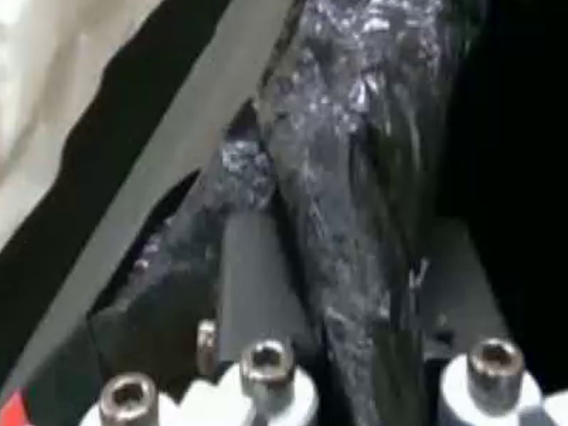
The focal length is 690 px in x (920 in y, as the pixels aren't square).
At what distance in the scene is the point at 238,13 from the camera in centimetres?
81.1

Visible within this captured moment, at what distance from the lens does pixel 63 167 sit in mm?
527

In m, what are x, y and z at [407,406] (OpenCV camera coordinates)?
(0.017, 0.020, 0.098)

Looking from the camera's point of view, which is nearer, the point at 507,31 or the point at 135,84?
the point at 507,31

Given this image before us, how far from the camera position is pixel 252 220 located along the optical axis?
0.411ft

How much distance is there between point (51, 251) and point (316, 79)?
444mm

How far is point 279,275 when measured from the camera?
11.4 centimetres

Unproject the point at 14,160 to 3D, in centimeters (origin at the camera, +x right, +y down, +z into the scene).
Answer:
(-18.0, -2.7, 45.6)

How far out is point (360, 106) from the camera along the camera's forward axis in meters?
0.111

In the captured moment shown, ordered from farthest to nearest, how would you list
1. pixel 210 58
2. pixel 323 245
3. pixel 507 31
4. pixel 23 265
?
1. pixel 210 58
2. pixel 23 265
3. pixel 507 31
4. pixel 323 245

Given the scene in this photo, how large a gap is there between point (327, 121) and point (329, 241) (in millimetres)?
16

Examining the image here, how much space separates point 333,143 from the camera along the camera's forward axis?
0.359 ft

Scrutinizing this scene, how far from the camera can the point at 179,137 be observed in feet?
2.199

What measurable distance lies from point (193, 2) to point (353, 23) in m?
0.611

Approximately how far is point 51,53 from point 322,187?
1.363 feet

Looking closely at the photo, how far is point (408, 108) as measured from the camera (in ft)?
0.372

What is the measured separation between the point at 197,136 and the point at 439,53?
0.594 meters

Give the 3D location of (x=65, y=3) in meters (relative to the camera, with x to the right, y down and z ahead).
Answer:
(-0.157, -0.114, 0.492)

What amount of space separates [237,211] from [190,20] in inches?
23.40

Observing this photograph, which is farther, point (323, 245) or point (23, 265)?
point (23, 265)

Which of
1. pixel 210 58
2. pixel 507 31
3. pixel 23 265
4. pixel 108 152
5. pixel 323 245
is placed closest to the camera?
pixel 323 245

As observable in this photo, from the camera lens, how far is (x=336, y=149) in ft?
0.358

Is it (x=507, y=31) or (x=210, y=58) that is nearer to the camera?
(x=507, y=31)
